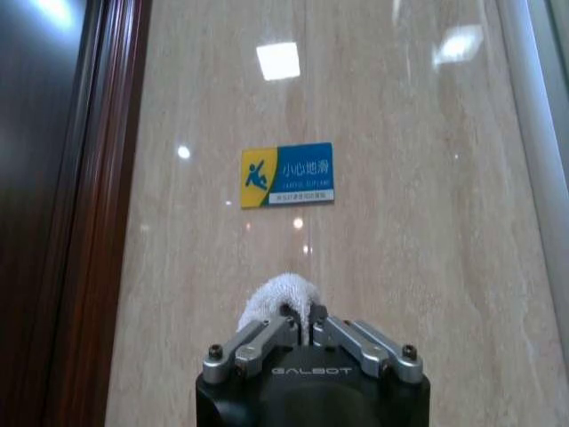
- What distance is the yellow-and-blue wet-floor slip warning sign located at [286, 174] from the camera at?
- 0.357 meters.
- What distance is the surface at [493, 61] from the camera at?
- 0.346 meters.
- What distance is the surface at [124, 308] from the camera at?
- 0.355 meters.
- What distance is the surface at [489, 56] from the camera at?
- 0.348 meters.
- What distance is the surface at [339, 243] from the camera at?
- 0.326 meters.
